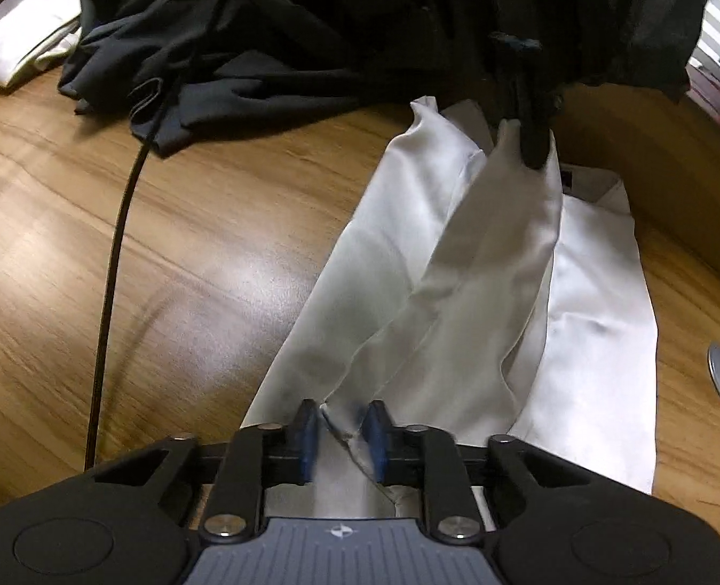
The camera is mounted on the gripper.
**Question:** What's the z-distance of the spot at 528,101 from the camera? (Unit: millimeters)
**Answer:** 118 mm

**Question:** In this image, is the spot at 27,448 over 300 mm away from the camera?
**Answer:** No

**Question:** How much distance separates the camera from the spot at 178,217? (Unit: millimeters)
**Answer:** 218 mm

